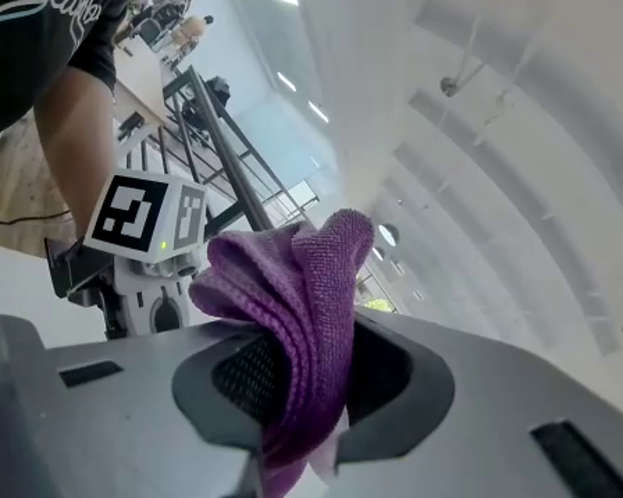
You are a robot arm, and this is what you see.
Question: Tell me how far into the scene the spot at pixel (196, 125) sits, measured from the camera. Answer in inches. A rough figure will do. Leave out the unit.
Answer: 109

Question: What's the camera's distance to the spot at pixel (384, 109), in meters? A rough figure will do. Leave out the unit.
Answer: 3.31

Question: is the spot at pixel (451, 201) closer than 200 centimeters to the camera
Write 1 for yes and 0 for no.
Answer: 0

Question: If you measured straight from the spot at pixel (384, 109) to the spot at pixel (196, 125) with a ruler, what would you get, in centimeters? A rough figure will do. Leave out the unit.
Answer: 343

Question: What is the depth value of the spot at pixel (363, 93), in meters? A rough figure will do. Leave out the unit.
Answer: 2.81

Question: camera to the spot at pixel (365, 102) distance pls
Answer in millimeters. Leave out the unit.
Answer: 2995

